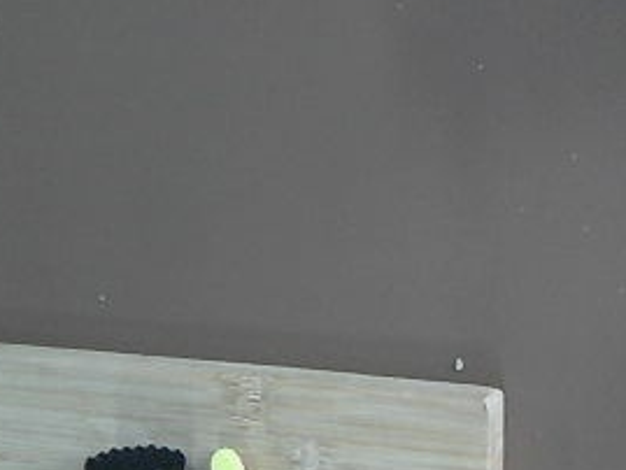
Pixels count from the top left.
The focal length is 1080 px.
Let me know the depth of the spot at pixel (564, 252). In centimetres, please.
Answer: About 34 centimetres
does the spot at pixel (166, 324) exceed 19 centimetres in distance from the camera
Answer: Yes
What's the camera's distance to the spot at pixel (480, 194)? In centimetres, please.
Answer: About 35 centimetres
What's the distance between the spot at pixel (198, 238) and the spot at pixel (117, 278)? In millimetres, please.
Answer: About 38 millimetres
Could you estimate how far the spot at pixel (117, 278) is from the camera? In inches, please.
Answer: About 16 inches
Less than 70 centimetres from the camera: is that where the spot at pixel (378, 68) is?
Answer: Yes
